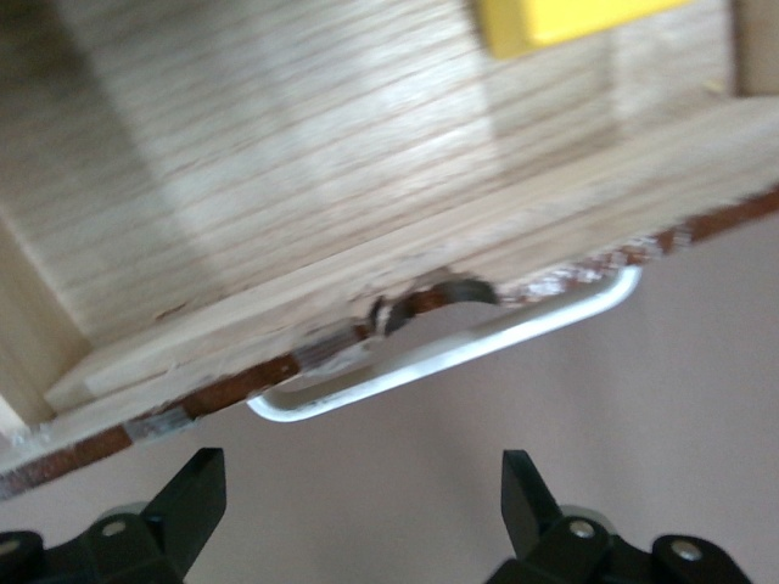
For a straight-on approach to the block at <547, 21>, what lateral and vertical repositioning does the gripper need first in mm? -> right 54 mm; up 143 mm
Is it a move to the right to line the TCP up with the handle at <461, 347>? -> yes
vertical distance from gripper axis to the handle at <461, 347> (tool frame) in mm? -> up 41 mm
How far forward along the approach axis does the handle at <461, 347> sit relative to the gripper's fingertips in mm? -> 25 mm
